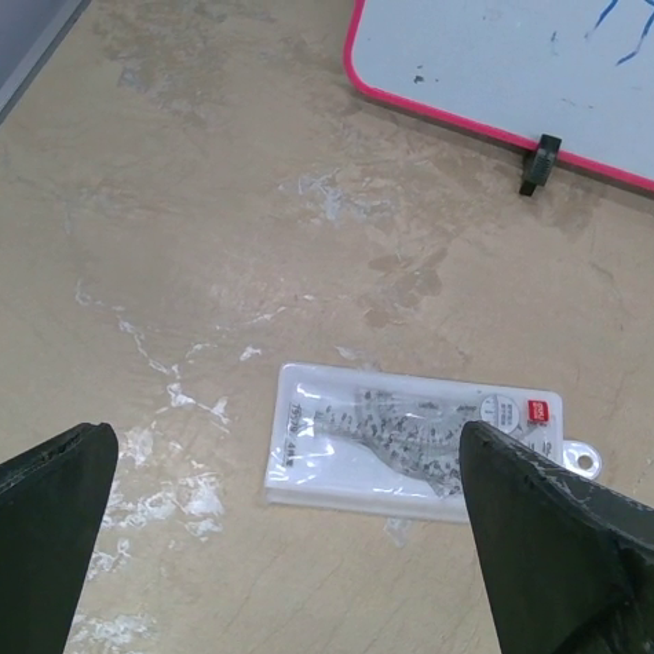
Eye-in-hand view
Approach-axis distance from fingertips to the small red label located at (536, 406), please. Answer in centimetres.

12.8 centimetres

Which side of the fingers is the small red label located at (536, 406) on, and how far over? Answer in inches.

5.6 inches to the right

